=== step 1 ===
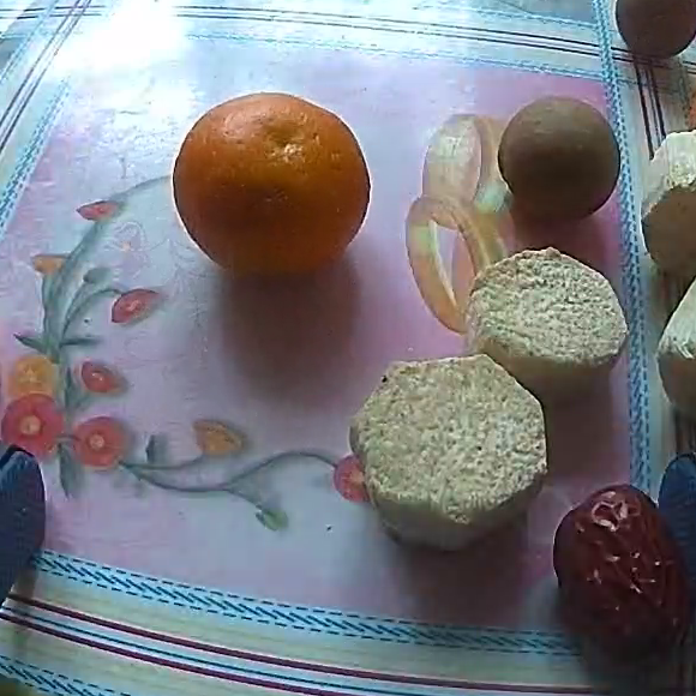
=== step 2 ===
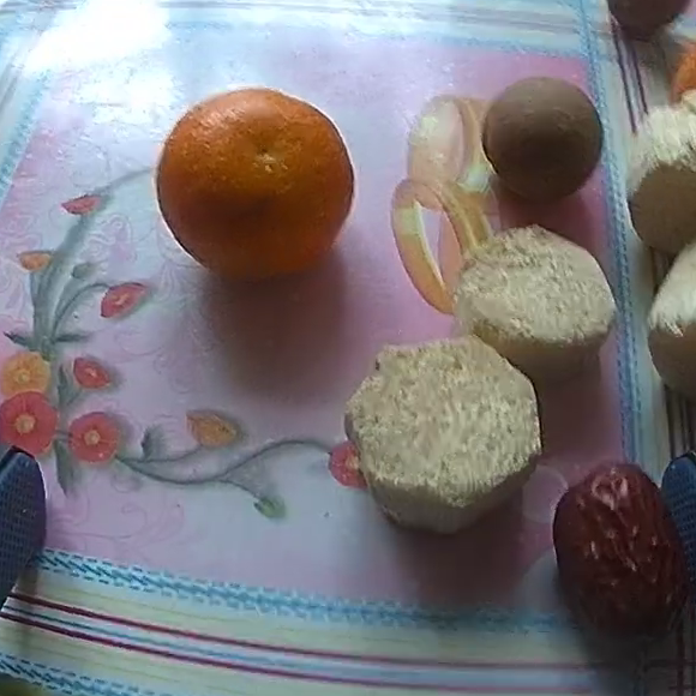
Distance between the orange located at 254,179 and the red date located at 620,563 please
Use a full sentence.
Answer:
Between the orange located at 254,179 and the red date located at 620,563, the distance is 0.080 m.
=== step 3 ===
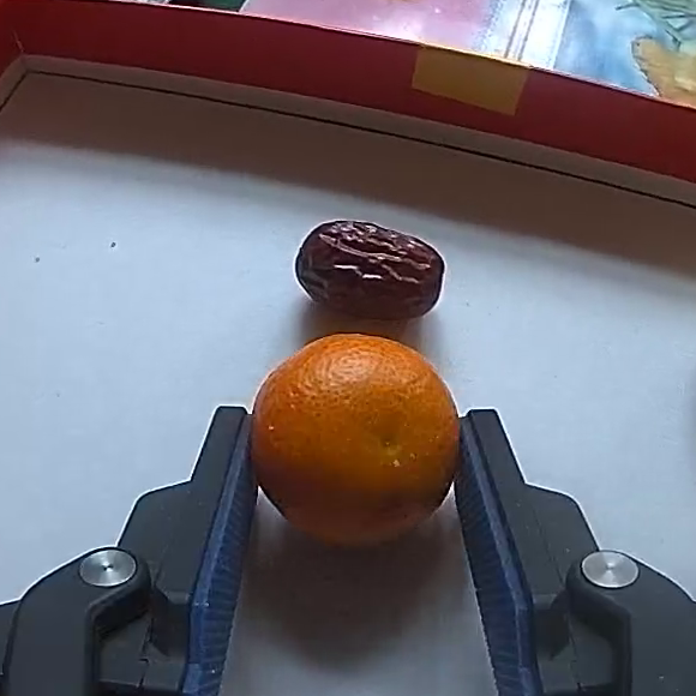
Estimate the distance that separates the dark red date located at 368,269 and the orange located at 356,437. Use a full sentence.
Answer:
The vector from the dark red date located at 368,269 to the orange located at 356,437 has a length of 0.041 m.
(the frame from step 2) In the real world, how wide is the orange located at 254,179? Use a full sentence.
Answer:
The estimated width of the orange located at 254,179 is 0.033 m.
